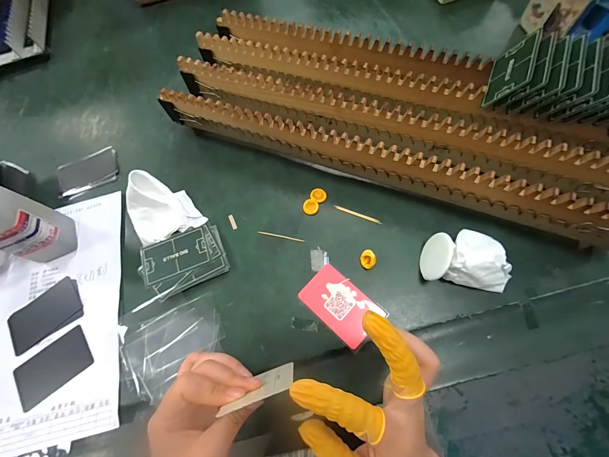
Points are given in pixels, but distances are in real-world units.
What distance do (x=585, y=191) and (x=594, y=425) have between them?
3.164ft

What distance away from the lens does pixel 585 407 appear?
83.8cm

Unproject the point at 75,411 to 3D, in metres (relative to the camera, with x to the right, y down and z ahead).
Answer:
(-0.247, 0.198, 0.306)

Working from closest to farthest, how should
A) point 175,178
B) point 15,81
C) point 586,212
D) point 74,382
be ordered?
point 586,212 < point 74,382 < point 175,178 < point 15,81

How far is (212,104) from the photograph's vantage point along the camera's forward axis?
360 millimetres

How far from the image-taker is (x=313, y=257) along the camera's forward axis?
1.139ft

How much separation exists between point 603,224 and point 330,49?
1.217ft

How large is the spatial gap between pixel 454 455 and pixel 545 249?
0.87 m

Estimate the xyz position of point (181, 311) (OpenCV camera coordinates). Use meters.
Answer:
(-0.145, 0.099, 0.335)

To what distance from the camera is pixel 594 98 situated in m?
0.27

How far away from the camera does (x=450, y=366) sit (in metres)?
0.30

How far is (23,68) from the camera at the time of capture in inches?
21.28

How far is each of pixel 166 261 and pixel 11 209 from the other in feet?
0.55

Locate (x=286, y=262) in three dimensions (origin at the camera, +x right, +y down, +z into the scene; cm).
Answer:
(-2.3, 4.2, 34.9)

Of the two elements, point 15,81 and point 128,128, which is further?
point 15,81

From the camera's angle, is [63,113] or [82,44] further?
[82,44]

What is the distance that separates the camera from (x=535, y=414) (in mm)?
851

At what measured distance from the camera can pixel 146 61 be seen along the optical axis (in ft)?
1.72

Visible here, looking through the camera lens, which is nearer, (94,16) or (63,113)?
(63,113)

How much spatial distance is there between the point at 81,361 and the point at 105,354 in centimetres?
2.8

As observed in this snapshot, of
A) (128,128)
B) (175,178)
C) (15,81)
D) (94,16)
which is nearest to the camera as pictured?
(175,178)

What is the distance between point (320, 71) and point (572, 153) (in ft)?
0.97

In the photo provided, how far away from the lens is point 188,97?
36.5cm
